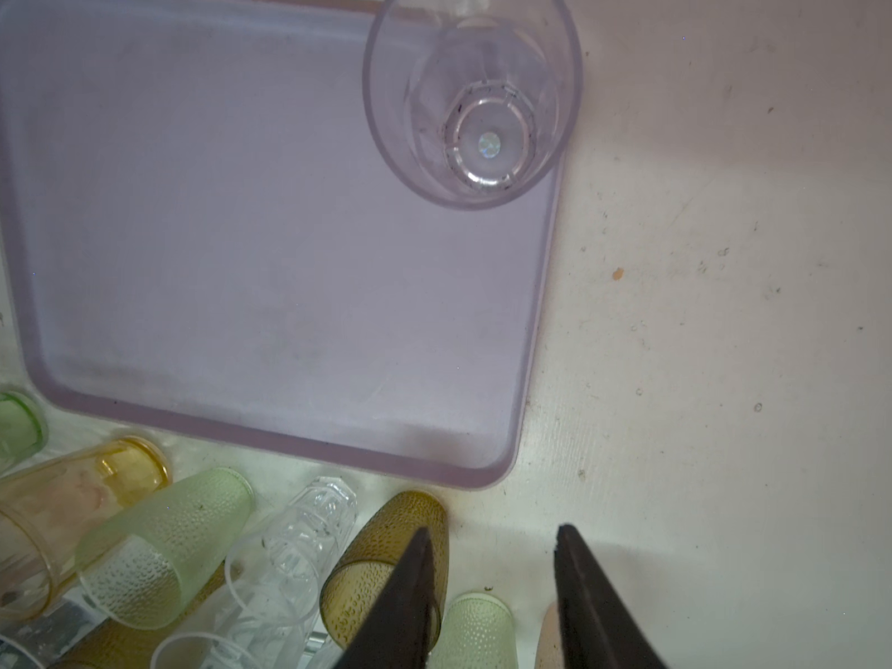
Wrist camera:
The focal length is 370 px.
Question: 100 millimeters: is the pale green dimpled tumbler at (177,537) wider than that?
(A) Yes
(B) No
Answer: B

